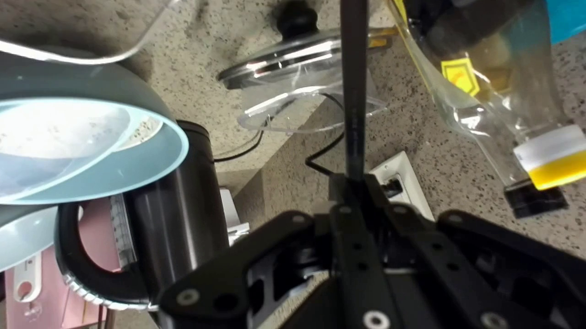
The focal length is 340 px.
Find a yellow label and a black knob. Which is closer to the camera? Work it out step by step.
Yellow label: at (460, 76), depth ≈ 19.3 cm
Black knob: at (297, 21), depth ≈ 32.7 cm
Depths: 19.3 < 32.7
Closer to the camera: yellow label
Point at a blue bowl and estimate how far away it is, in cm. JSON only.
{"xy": [141, 168], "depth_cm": 40.7}
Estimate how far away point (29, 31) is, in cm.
28.3
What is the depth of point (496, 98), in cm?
19.2
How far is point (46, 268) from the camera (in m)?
0.509
